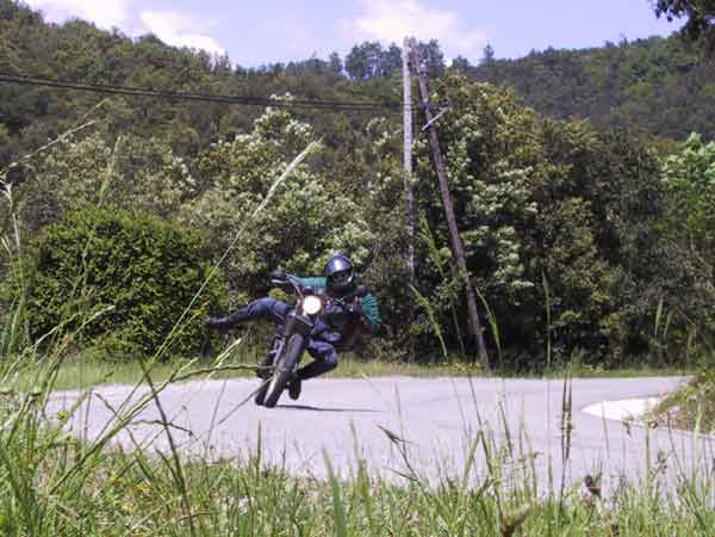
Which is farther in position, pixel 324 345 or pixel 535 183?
pixel 535 183

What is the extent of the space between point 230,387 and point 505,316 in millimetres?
20385

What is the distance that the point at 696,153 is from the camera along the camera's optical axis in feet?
213

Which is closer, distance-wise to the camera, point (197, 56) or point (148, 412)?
point (148, 412)

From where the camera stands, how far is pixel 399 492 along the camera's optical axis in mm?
3734

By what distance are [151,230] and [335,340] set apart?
39.7 ft

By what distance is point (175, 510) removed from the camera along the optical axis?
2.29m

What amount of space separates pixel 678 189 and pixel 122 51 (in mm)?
31301

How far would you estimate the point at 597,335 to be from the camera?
37.6m

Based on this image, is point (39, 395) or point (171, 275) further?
point (171, 275)

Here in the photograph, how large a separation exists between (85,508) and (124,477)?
1.02 meters

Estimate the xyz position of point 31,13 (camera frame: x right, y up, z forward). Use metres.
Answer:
(-18.27, 14.26, 58.50)

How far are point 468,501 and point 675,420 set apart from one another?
30.5 ft

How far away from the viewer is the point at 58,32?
50656 mm

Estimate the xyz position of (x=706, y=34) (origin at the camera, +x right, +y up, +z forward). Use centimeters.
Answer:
(480, 322, 1437)

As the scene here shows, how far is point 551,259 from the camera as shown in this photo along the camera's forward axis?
35.5m

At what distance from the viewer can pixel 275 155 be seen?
1507 inches

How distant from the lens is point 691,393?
11.8m

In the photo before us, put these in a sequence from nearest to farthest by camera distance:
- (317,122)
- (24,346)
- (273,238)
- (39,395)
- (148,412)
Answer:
(39,395), (24,346), (148,412), (273,238), (317,122)

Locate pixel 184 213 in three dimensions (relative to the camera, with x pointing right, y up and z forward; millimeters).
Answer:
(-5028, 1607, 30266)

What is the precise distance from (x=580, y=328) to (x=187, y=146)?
22.0 metres

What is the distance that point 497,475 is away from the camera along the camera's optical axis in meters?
2.24

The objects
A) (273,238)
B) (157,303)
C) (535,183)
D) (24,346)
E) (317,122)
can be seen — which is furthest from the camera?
(317,122)
